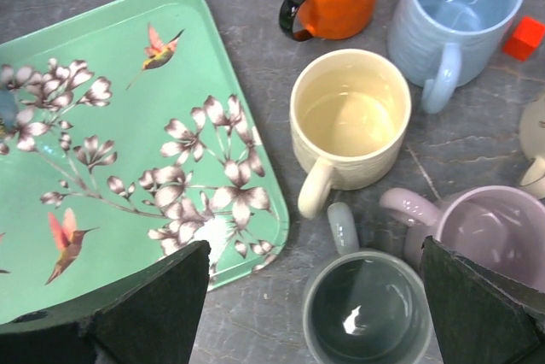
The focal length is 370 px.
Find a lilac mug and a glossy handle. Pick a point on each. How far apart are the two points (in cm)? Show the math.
Lilac mug: at (489, 221), depth ≈ 34.2 cm
Glossy handle: at (439, 87), depth ≈ 29.4 cm
Difference across the image ≈ 12.6 cm
Depth difference = 34.2 - 29.4 = 4.8 cm
Straight-line distance = √(difference across the image² + depth difference²) = √(12.6² + 4.8²) = 13.5 cm
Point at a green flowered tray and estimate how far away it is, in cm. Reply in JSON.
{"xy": [130, 158], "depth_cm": 35.9}
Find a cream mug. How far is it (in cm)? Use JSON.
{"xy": [349, 94], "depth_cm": 35.5}
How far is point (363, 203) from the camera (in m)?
0.349
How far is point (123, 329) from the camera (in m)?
0.083
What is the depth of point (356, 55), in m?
0.284
